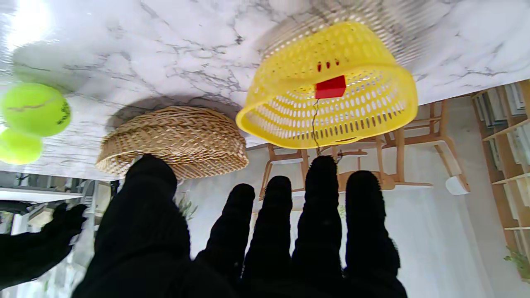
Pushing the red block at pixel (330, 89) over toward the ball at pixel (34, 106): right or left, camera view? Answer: Left.
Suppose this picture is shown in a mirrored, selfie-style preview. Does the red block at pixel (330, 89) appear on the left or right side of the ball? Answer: Left.
